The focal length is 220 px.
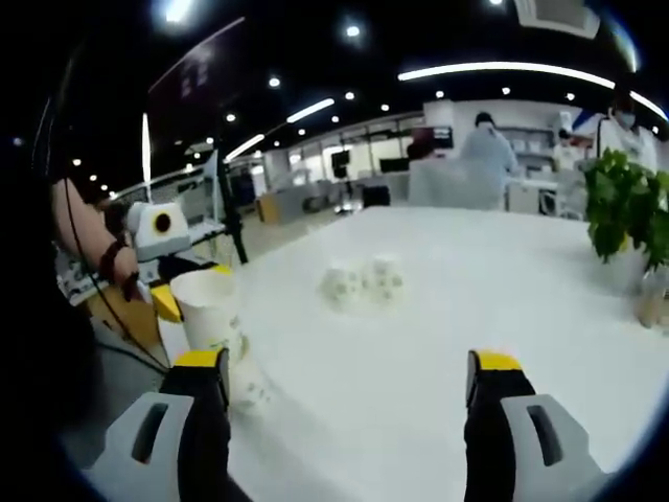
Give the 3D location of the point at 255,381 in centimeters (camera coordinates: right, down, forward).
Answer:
(-9.1, 12.8, 18.4)

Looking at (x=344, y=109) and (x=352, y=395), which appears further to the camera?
(x=344, y=109)

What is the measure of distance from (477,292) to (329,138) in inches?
220.26

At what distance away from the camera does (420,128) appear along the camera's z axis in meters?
2.484

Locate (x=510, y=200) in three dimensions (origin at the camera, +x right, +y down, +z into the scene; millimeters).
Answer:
(1945, -640, 2043)

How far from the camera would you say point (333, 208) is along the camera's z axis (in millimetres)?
5243

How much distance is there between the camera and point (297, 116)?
13.799 feet

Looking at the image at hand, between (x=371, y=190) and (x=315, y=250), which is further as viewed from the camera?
(x=371, y=190)

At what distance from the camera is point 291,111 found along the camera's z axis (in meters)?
4.087

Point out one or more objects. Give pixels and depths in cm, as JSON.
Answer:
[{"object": "white table", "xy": [471, 304], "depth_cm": 33.0}, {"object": "cup", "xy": [251, 394], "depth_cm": 17.8}]

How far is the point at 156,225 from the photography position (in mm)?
186

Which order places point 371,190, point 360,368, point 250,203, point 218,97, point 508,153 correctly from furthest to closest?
point 250,203 > point 371,190 > point 508,153 > point 218,97 > point 360,368

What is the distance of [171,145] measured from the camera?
3.433 metres

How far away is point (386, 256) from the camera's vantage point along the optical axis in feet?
1.246

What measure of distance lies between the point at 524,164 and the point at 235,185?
648.8cm

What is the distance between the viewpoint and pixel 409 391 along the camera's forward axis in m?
0.210

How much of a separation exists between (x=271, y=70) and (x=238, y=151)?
2760 millimetres

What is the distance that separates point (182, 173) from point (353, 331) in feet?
20.226
